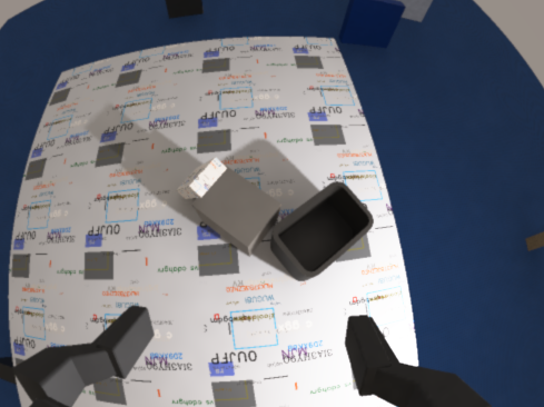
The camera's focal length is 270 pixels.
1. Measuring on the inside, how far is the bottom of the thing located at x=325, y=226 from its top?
0.069 m
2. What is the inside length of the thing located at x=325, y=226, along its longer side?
0.116 m
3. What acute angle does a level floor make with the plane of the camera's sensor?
21 degrees
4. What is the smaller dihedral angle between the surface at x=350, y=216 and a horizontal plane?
90 degrees
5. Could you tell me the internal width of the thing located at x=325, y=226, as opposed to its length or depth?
0.071 m
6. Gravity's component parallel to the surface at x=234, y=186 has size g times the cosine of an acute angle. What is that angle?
90 degrees
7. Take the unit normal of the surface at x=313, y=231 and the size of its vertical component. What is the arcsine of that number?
90 degrees
